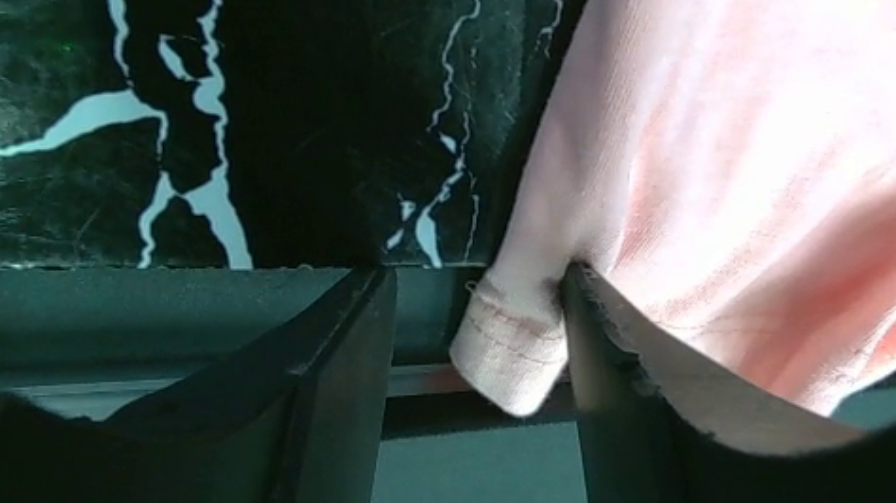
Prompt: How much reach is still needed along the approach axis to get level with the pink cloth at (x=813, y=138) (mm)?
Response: 20 mm along the approach axis.

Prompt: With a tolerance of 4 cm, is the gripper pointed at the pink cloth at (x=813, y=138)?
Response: no

